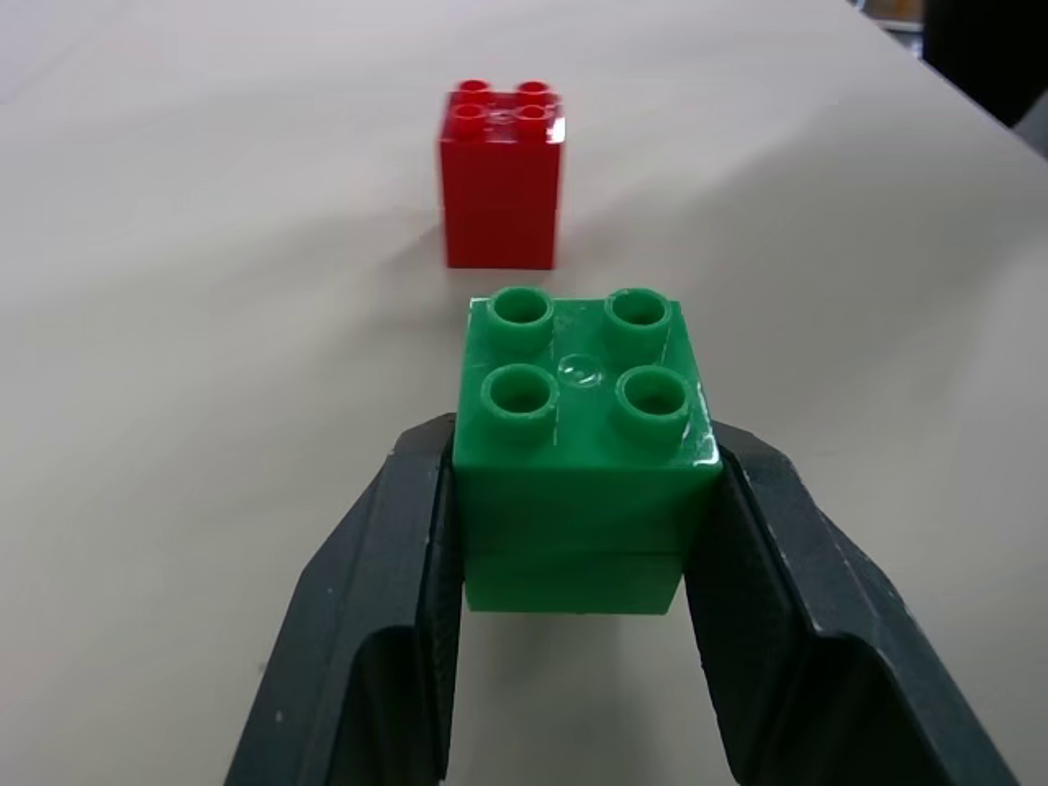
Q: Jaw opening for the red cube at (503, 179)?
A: About 32 mm
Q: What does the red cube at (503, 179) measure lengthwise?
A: About 49 mm
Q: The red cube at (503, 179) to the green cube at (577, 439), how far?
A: About 114 mm
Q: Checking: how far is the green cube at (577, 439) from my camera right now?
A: About 79 mm
